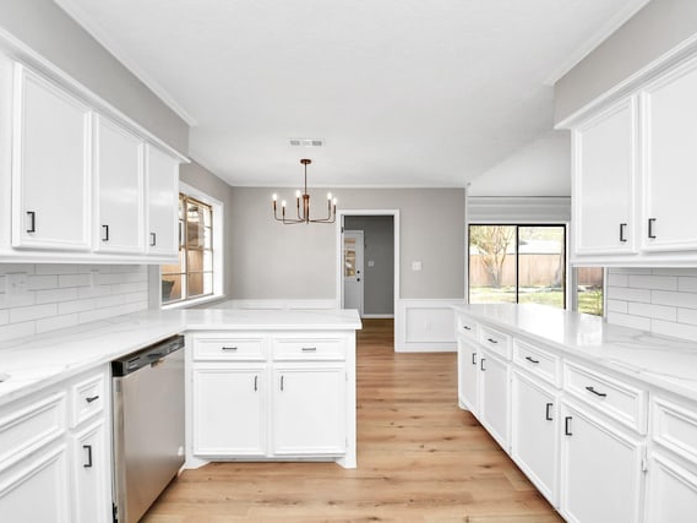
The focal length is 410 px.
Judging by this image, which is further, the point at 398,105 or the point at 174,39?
the point at 398,105

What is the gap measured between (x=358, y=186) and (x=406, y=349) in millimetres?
2508

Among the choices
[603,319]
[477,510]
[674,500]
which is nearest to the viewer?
[674,500]

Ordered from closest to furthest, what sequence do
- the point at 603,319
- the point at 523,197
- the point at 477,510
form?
the point at 477,510
the point at 603,319
the point at 523,197

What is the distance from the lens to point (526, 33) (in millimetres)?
2022

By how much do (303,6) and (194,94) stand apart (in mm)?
1285

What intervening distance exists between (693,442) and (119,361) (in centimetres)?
213

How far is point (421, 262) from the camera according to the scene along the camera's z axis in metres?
6.03

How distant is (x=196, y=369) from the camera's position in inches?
97.7

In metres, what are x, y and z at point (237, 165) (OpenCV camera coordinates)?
(-1.30, -1.11, 4.76)

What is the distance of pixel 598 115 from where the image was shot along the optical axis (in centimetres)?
209

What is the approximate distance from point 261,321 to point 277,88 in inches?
59.9

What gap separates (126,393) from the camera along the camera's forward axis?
185 centimetres

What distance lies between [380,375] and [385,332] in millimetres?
3048

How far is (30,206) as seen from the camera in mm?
1614

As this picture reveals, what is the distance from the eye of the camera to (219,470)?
8.21 ft

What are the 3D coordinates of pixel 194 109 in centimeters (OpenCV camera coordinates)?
(-115, -113, 305)

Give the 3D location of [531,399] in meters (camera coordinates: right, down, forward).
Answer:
(0.99, 0.75, 2.18)

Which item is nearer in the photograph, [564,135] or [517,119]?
[517,119]

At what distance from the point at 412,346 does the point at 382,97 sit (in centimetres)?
408

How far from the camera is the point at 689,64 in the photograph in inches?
59.7

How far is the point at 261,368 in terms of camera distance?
2472 millimetres

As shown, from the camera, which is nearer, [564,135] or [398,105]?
[398,105]
